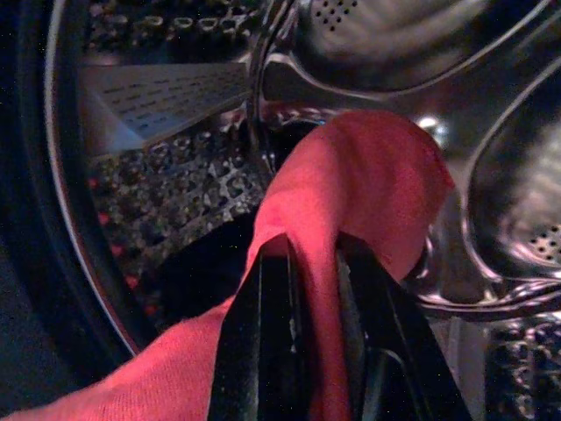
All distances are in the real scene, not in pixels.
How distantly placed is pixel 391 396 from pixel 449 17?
0.400 meters

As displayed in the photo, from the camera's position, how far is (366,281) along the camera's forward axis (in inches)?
3.31

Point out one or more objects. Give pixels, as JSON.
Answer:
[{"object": "coral-red cloth", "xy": [360, 185]}, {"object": "steel drum", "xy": [166, 149]}]

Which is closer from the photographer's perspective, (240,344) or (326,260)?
(240,344)

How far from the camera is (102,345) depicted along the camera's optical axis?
0.198 m

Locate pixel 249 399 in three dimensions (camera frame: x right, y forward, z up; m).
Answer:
(-0.005, 0.060, -0.034)

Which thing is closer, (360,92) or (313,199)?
(313,199)

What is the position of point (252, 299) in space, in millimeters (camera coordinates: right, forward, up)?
(-6, 80, -21)

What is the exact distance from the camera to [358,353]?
0.071 metres

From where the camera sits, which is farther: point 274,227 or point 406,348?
point 274,227

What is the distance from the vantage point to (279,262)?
9.1 cm

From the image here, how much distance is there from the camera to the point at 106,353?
198 millimetres

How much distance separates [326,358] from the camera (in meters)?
0.084

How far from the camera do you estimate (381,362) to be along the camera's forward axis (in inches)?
2.57

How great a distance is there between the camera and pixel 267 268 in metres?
0.088

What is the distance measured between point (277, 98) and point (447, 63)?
0.652ft
